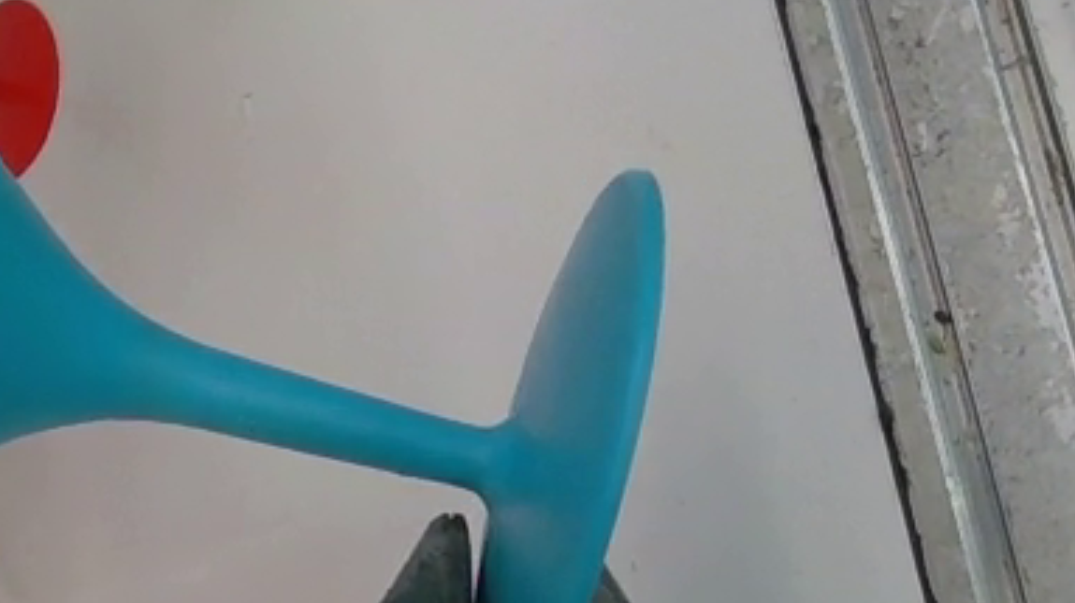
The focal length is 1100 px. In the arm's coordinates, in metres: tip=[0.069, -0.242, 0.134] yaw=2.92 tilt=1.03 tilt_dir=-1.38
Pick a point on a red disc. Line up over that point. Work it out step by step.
Red disc: at (9, 51)
Spot straight below the gripper: (818, 501)
Offset right in the picture: about -0.331 m
Offset up in the picture: about 0.174 m
Picture right, in the arm's axes = (cos(yaw), sin(yaw)) = (cos(2.92), sin(2.92)) = (-0.976, 0.220)
Picture up, in the arm's axes = (-sin(yaw), cos(yaw)) = (-0.220, -0.976)
Move = offset right * picture right + offset up * picture up = -0.331 * (-0.976, 0.220) + 0.174 * (-0.220, -0.976) = (0.285, -0.243) m
New position = tip + move = (0.069, -0.242) + (0.285, -0.243) = (0.354, -0.485) m
Length of the move = sqrt(0.285^2 + (-0.243)^2) = 0.375 m
Lined up to begin with (within 0.02 m)? 0.375 >= 0.02, so no
